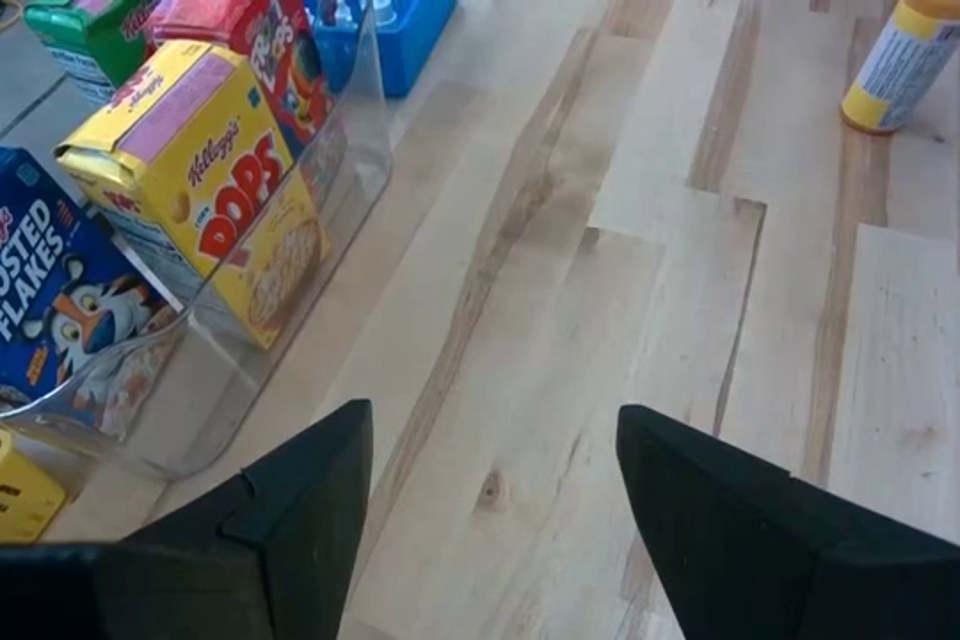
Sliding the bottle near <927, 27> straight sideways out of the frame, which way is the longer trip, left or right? left
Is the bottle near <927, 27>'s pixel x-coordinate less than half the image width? no
